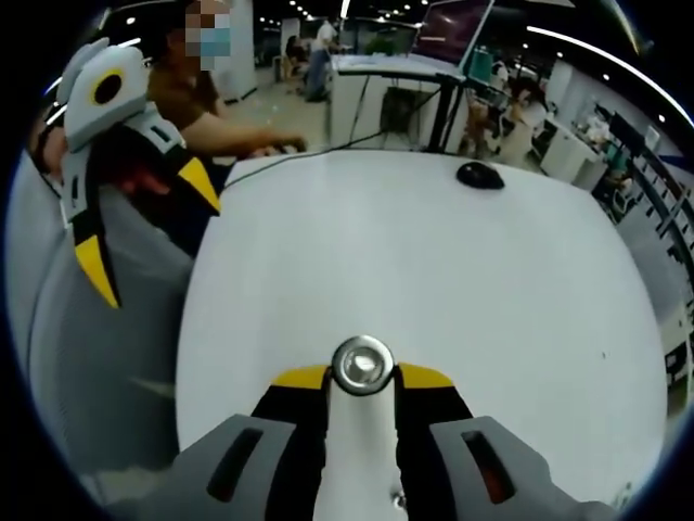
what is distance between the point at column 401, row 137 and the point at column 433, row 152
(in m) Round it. They're about 1.59m apart.
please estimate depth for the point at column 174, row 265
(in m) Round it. Approximately 0.23m.
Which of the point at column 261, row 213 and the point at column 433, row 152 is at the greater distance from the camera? The point at column 433, row 152 is more distant.
